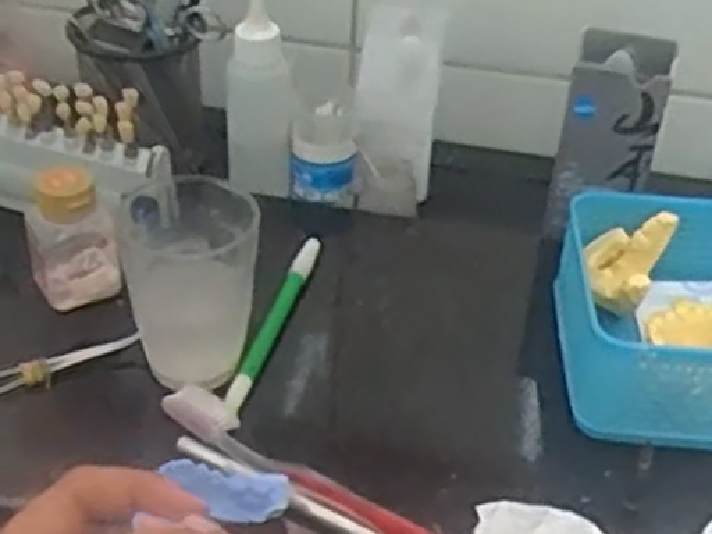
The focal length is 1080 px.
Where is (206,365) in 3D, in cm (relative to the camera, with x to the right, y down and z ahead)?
(-7.5, 4.9, 54.2)

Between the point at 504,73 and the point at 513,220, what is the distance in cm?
11.4

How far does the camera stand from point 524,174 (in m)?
0.737

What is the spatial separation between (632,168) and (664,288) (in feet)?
0.245

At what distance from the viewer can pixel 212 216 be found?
54.6cm

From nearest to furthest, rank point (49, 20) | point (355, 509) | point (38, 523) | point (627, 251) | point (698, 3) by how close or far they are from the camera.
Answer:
point (38, 523)
point (355, 509)
point (627, 251)
point (698, 3)
point (49, 20)

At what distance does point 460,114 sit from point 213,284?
11.28 inches

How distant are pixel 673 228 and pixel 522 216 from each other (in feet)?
0.408

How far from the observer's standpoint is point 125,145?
2.029 feet

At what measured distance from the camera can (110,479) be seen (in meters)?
0.346

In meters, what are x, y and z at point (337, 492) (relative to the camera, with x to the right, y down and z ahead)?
(-0.008, 0.101, 0.488)

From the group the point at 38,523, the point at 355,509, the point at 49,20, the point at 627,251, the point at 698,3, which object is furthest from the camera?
the point at 49,20

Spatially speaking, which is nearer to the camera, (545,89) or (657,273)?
(657,273)

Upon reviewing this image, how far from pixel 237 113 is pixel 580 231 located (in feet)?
0.758

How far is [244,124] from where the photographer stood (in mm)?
692

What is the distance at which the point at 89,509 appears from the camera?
34.4 centimetres

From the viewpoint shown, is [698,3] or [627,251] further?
[698,3]

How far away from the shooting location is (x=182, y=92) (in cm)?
78.5

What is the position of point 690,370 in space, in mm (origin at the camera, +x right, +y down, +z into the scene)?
(157, 49, 509)

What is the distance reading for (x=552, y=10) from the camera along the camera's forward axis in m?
0.738

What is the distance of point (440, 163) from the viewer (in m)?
0.768

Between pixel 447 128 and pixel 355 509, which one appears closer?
pixel 355 509
